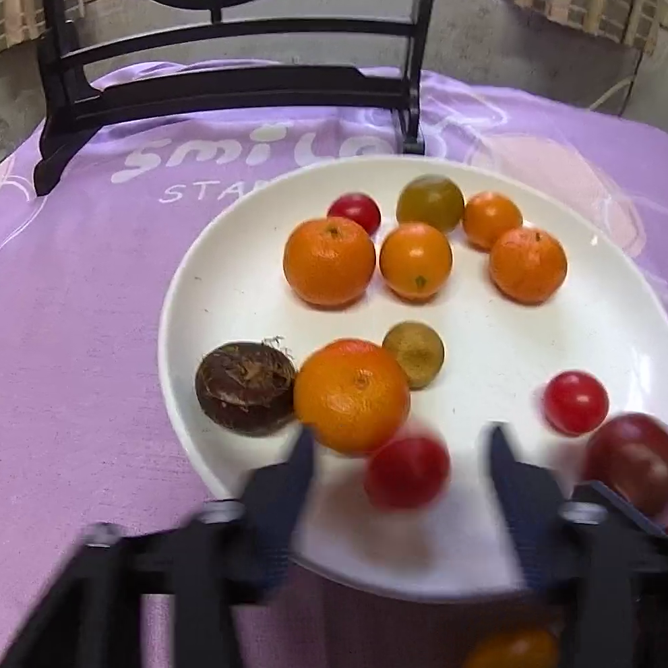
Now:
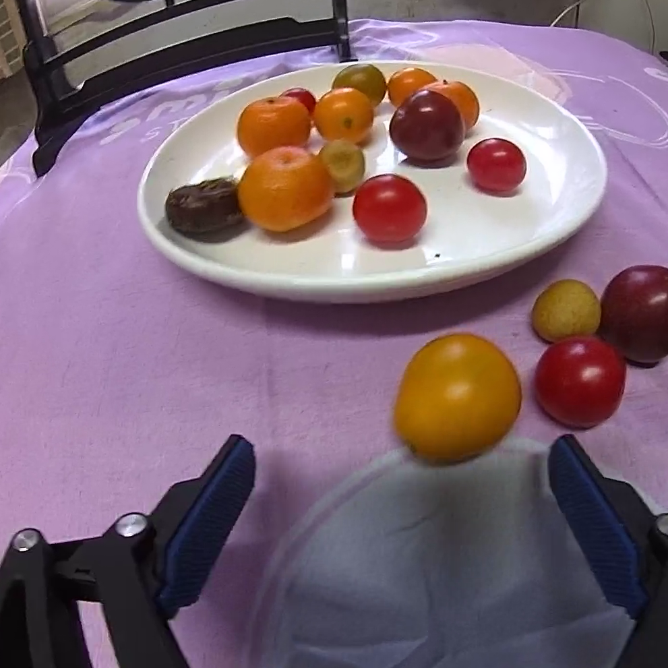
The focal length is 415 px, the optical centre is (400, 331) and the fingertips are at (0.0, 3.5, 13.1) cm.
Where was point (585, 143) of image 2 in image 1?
[665, 343]
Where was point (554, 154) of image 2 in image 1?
[631, 353]
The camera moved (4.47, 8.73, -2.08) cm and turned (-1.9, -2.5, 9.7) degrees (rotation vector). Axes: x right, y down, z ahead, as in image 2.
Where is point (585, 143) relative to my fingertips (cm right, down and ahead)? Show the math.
In image 1: (665, 343)
Lens distortion: too large to triangulate
Depth by eye ≈ 20.1 cm
Right of the camera ≈ 10.5 cm
Down from the camera ≈ -10.7 cm
From the fingertips = (right, down, depth) - fingertips = (10.5, -10.7, 20.1) - (0.0, 3.5, 13.1) = (10.5, -14.2, 7.0) cm
Between the fingers? no
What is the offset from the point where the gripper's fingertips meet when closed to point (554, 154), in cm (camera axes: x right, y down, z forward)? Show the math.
In image 1: (631, 353)
Lens distortion: too large to triangulate
Depth by eye ≈ 22.0 cm
Right of the camera ≈ 9.2 cm
Down from the camera ≈ -10.6 cm
From the fingertips = (right, down, depth) - fingertips = (9.2, -10.6, 22.0) - (0.0, 3.5, 13.1) = (9.2, -14.1, 8.9) cm
Between the fingers? no
